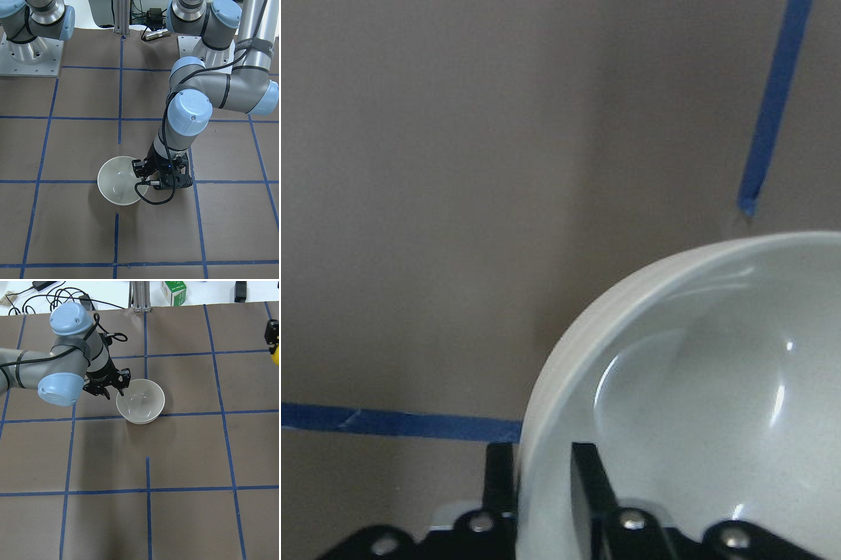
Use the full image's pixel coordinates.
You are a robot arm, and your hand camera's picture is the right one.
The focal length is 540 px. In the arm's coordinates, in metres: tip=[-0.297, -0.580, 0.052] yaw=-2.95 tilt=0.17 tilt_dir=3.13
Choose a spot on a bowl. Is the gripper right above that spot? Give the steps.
Bowl: pixel (708, 386)
Spot straight below the gripper: (511, 411)
Gap right in the image: about 0.070 m
Gap up in the image: about 0.011 m
Image right, in the arm's axes = (cos(yaw), sin(yaw)) = (cos(-2.95), sin(-2.95)) = (-0.982, -0.190)
Image up, in the arm's axes = (-sin(yaw), cos(yaw)) = (0.190, -0.982)
Move = gap right * image right + gap up * image up = 0.070 * (-0.982, -0.190) + 0.011 * (0.190, -0.982) = (-0.067, -0.024) m
Target = tip + move = (-0.297, -0.580) + (-0.067, -0.024) = (-0.364, -0.604) m
Length of the move = sqrt((-0.067)^2 + (-0.024)^2) = 0.071 m
Lined up (within 0.02 m)? 0.071 >= 0.02, so no
